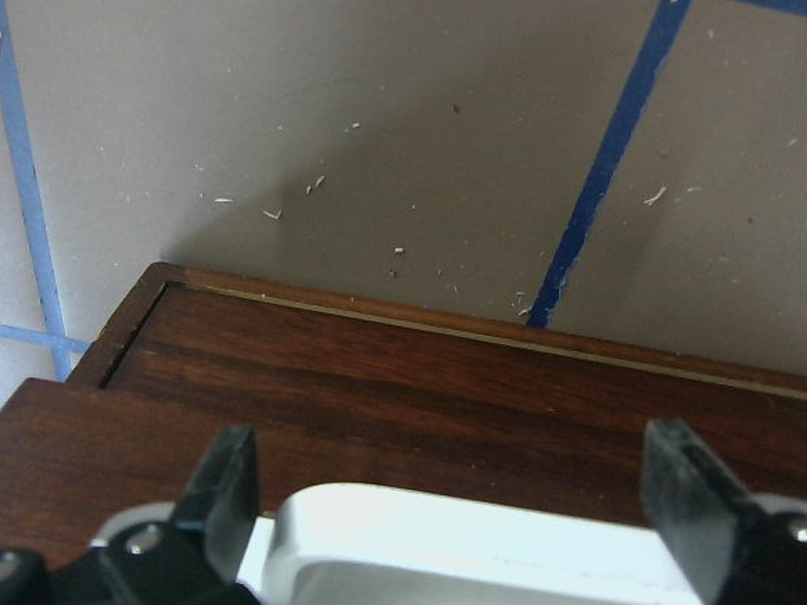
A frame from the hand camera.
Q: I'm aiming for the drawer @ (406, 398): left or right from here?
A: I'd say left.
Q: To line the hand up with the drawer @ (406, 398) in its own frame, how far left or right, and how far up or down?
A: You'd move 1.2 cm left and 3.6 cm down.
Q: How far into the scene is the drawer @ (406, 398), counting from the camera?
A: It's roughly 26.7 cm from the lens.
